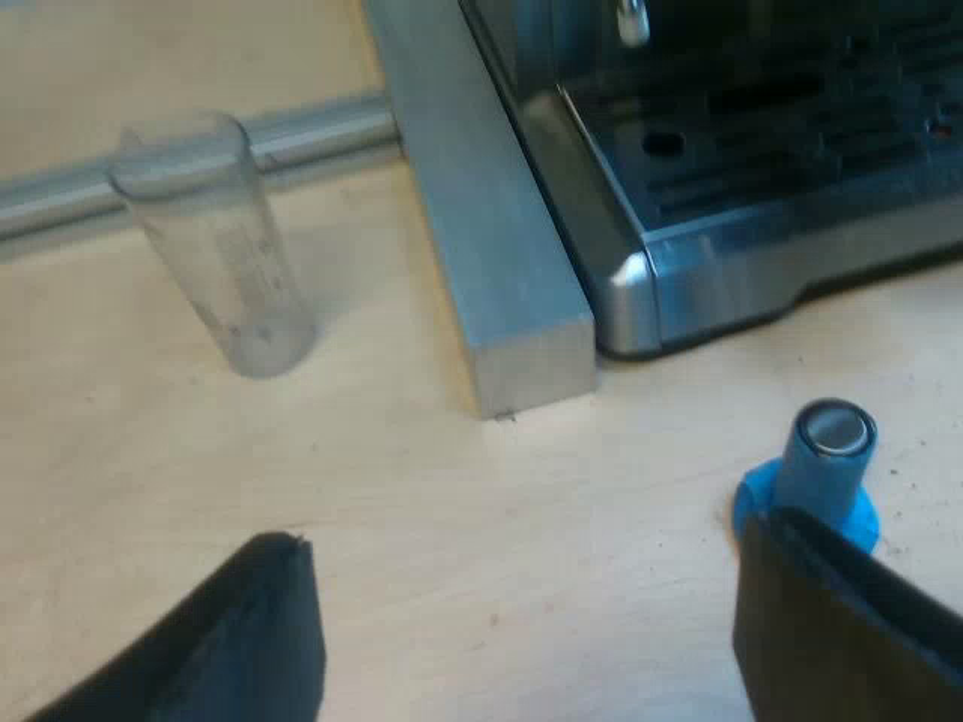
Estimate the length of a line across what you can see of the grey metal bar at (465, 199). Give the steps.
Actual span ≈ 5.1 cm
Edges: (427, 210), (535, 180)
Apparent span = √((535 − 427)² + (210 − 180)²) = 112 px
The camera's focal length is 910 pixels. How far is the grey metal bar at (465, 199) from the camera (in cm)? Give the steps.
Depth = focal length × actual span ÷ apparent span = 910 × 5.1 ÷ 112 = 41.4 cm
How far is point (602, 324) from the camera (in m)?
0.377
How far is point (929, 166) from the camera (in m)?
0.377
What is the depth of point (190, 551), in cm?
36.6
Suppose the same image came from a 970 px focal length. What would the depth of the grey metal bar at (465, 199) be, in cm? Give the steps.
Depth = focal length × actual span ÷ apparent span = 970 × 5.1 ÷ 112 = 44.2 cm
